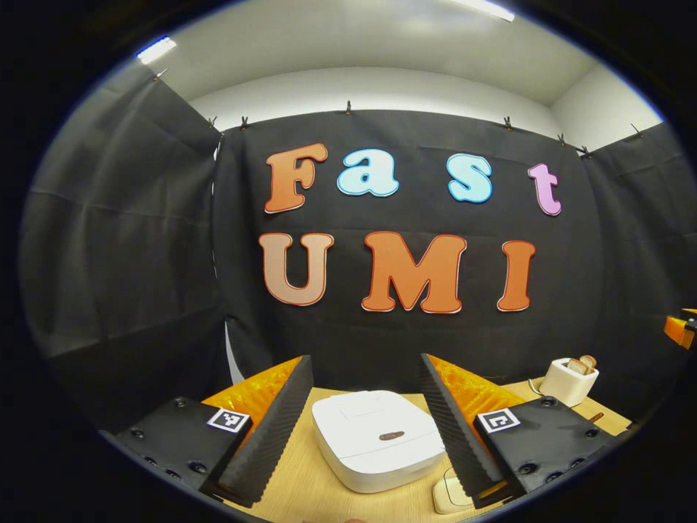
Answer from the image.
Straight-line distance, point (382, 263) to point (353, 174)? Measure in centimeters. Roughly 39.8 centimeters
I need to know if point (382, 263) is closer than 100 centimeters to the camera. Yes
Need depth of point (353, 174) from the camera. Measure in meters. Roughly 0.829 meters
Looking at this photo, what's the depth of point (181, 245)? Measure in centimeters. Roughly 70.0 centimeters
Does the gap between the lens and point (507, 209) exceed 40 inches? No
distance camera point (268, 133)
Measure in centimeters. Roughly 90.2 centimeters
